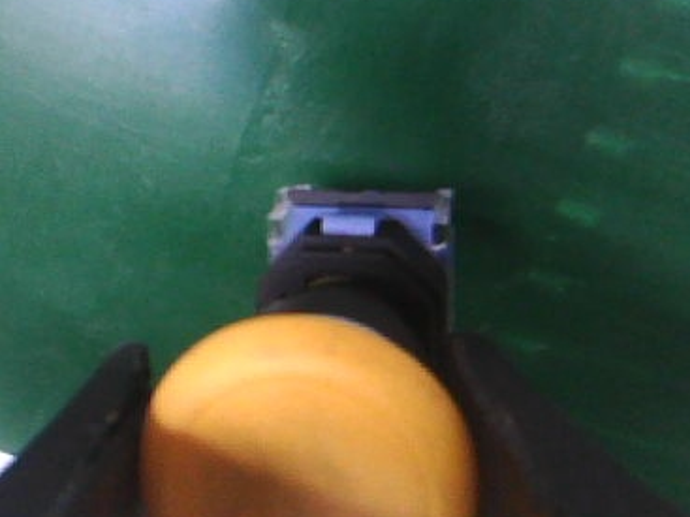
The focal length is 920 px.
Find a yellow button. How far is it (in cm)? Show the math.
Position in the image: (309, 484)
Endpoints: (141, 473), (474, 473)
Apparent span = 474 - 141 = 333 px
Actual span ~ 3.4 cm
Distance from the camera = focal length * actual span / apparent span = 920 * 3.4 / 333 = 9.4 cm
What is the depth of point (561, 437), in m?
0.09
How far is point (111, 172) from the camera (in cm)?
18.5
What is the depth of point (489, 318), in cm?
18.7
